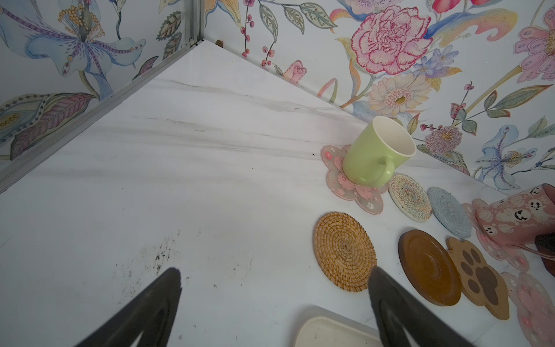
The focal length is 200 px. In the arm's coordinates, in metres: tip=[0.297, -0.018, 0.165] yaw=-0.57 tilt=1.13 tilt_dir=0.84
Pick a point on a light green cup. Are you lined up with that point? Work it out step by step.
Light green cup: pixel (384, 146)
Spot straight below the gripper: (228, 306)
Error right in the picture ≈ 0.195 m
Error up in the picture ≈ 0.182 m
Picture right, in the arm's axes = (cos(yaw), sin(yaw)) = (cos(-0.57), sin(-0.57)) = (0.842, -0.540)
Picture up, in the arm's axes = (-sin(yaw), cos(yaw)) = (0.540, 0.842)
Move = error right · picture right + error up · picture up = 0.195 · (0.842, -0.540) + 0.182 · (0.540, 0.842) = (0.262, 0.048) m
Goal = tip + move = (0.297, -0.018) + (0.262, 0.048) = (0.559, 0.030) m
Length of the move = √(0.262² + 0.048²) = 0.266 m
Lined up (within 0.02 m)? 0.266 ≥ 0.02, so no
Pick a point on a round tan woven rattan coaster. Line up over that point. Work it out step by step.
Round tan woven rattan coaster: pixel (344, 248)
Spot straight below the gripper: (228, 306)
Error right in the picture ≈ 0.162 m
Error up in the picture ≈ 0.067 m
Picture right, in the arm's axes = (cos(yaw), sin(yaw)) = (cos(-0.57), sin(-0.57)) = (0.842, -0.540)
Picture up, in the arm's axes = (-sin(yaw), cos(yaw)) = (0.540, 0.842)
Move = error right · picture right + error up · picture up = 0.162 · (0.842, -0.540) + 0.067 · (0.540, 0.842) = (0.173, -0.031) m
Goal = tip + move = (0.297, -0.018) + (0.173, -0.031) = (0.470, -0.049) m
Length of the move = √(0.173² + (-0.031)²) = 0.176 m
Lined up to begin with (within 0.02 m)? 0.176 ≥ 0.02, so no
